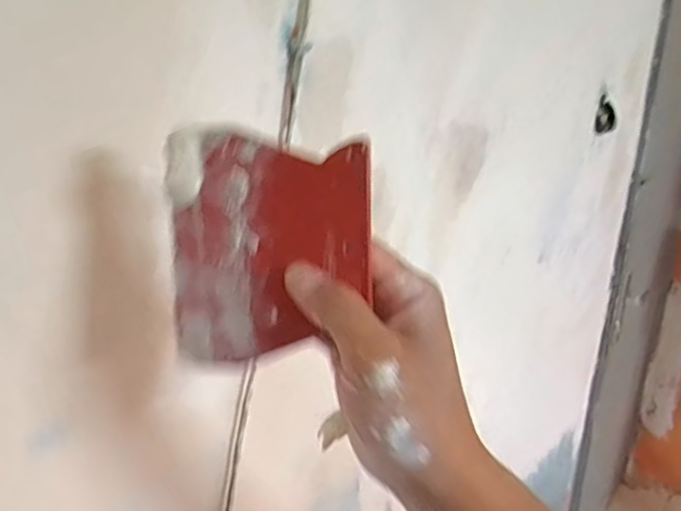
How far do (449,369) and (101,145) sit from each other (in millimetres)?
237

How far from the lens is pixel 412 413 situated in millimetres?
271

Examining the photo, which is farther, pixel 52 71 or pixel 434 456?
pixel 52 71

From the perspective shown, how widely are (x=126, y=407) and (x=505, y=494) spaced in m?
0.272

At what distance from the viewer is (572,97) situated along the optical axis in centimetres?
105.3

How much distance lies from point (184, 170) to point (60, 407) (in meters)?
0.187

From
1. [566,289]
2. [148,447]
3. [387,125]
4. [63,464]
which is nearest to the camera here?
[63,464]

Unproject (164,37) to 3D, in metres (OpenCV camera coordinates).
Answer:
(-0.110, -0.137, 0.380)

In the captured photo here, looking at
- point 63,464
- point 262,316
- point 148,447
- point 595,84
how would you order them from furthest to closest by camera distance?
1. point 595,84
2. point 148,447
3. point 63,464
4. point 262,316

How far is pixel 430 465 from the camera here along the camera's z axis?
10.88 inches

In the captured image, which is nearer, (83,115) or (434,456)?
(434,456)

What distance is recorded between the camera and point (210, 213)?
314 millimetres

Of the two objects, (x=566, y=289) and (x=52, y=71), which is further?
(x=566, y=289)

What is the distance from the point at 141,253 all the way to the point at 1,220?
9.5cm

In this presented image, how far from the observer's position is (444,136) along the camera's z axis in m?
0.699

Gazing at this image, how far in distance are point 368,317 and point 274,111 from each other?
0.799 ft

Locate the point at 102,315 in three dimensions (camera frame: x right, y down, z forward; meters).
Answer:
(-0.156, 0.039, 0.397)

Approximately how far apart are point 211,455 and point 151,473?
59mm

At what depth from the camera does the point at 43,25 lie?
1.046ft

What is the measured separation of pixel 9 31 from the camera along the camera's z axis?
1.003 feet

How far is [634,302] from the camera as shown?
1.744 meters

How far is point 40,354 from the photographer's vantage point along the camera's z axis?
36.4cm

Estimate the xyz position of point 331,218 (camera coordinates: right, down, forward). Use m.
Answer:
(-0.004, -0.018, 0.298)
